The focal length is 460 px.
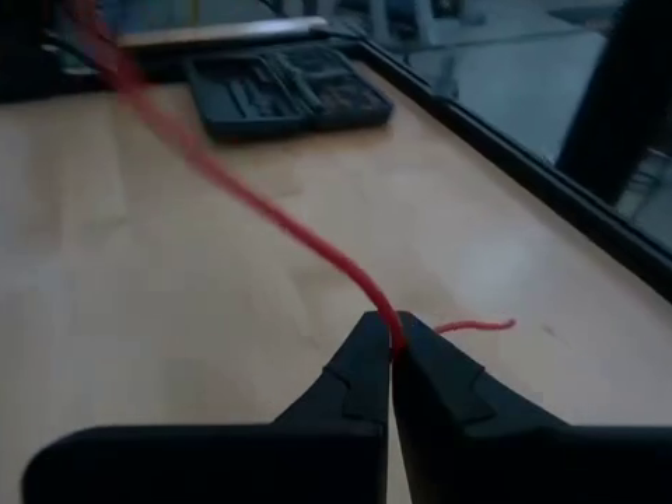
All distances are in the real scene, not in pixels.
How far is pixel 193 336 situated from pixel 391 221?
160mm

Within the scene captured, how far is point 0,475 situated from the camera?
0.194 meters

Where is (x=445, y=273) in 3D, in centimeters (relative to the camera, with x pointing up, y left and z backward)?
(-1.4, -7.2, -29.5)

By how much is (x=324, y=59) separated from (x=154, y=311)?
1.182 feet

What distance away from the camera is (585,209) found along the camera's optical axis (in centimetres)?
33.1

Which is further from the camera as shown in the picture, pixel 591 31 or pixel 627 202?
pixel 591 31

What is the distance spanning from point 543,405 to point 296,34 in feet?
1.735

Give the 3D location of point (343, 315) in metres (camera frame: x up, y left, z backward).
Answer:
(-0.037, -0.005, -0.265)

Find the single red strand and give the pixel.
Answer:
(377,290)

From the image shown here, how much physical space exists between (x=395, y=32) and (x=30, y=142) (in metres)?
1.700

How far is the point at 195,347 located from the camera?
245 millimetres

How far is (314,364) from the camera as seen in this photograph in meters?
0.240

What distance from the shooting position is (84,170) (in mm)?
368

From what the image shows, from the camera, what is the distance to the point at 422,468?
0.076 meters

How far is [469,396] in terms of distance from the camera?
6.5 centimetres

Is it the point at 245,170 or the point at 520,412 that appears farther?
the point at 245,170

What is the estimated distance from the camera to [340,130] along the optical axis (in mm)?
433

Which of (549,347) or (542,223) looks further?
(542,223)
